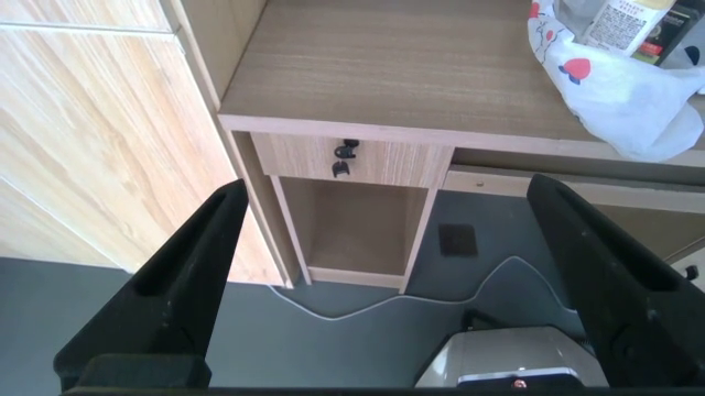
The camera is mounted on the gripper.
Do you think the surface at column 328, row 162 or the surface at column 93, row 277 is closer to the camera?
surface at column 328, row 162
Give the depth of the surface at column 478, row 271 relative to the camera. [mm] Leave out the unit.
1130
Estimate the camera's range to the surface at column 646, row 76. [mm] Leave out the unit.
394
Depth estimate for the point at column 353, row 230, please. [mm] Leave out the unit.
1066
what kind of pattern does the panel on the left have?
it has a light, streaky wood grain pattern.
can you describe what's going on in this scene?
a gripper's two black jaws are pointed at a wooden desk with a small drawer and an open cubby below it. a white bag with some packaged items sits on the desk at the upper right, and there's a light wood panel on the left. on the grey floor there's a pale cable and a grey and black object near the bottom.
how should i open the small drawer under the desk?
pull gently on its black handle
